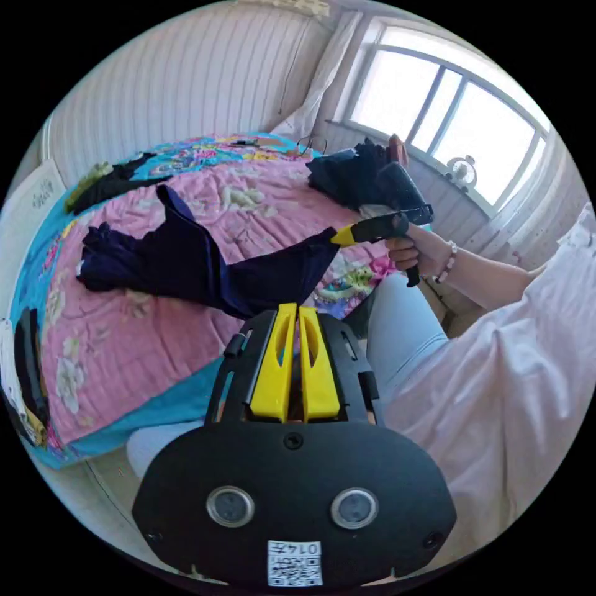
the spot at (305, 184) depth value ... 0.743 m
estimated depth of the spot at (345, 266) ... 0.492 m
estimated 3D distance, the spot at (345, 266) to the spot at (372, 288) ... 0.121 m
